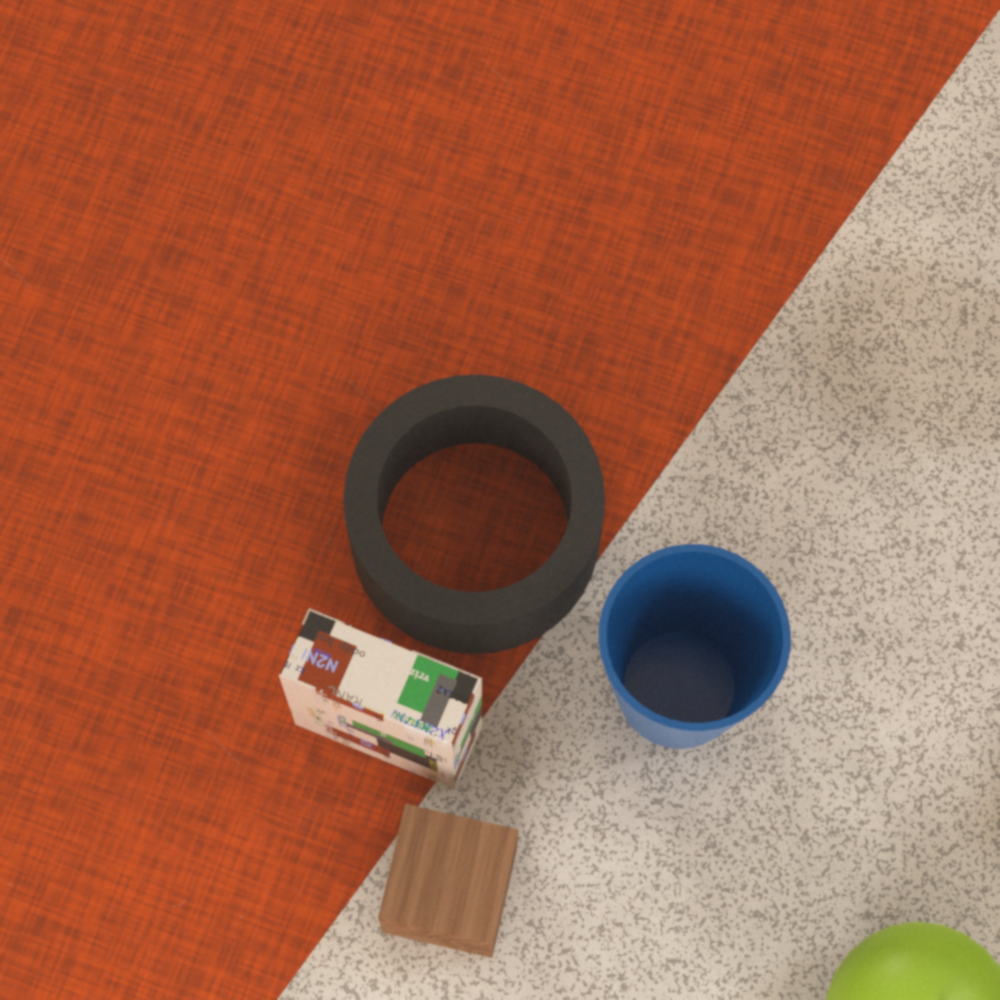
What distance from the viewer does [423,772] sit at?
1.024m

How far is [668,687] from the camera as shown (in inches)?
40.97

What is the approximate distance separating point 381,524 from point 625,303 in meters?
0.141

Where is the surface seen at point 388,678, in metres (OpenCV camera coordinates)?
(-0.041, 0.065, 0.956)

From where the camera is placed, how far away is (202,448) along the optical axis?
1.074m

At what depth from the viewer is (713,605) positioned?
1.015 m

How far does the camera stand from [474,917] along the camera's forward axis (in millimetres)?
974

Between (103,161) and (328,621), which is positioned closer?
(328,621)

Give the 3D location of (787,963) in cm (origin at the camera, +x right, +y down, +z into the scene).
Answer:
(11.1, 18.0, 101.3)

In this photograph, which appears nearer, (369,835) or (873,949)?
(873,949)

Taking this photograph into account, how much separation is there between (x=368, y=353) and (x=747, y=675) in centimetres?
21.0

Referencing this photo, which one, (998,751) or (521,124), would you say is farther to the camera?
(521,124)

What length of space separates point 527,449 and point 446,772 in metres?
0.141

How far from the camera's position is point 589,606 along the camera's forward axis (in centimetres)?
105.4

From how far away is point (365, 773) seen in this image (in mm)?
1035

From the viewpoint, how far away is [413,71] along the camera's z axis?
1.124 m

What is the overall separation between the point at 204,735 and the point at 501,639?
0.408ft
